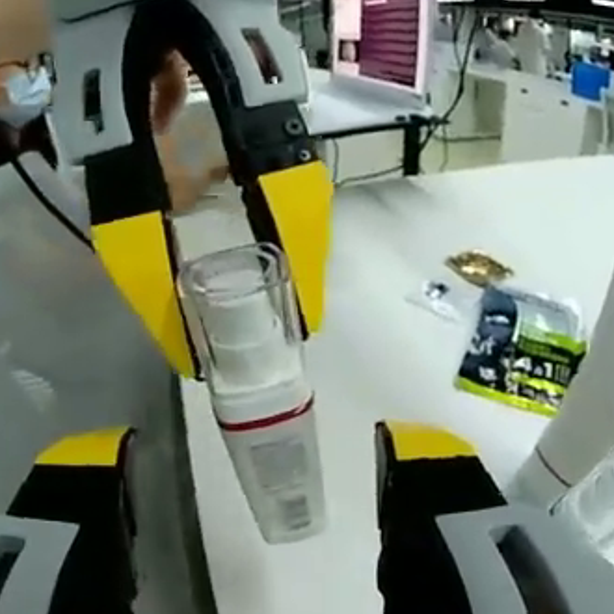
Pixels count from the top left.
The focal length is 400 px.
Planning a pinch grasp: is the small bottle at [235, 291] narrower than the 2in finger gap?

Yes

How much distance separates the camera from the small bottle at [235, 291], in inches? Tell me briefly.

The z-distance from the camera to the small bottle at [235, 291] is 3.7in.

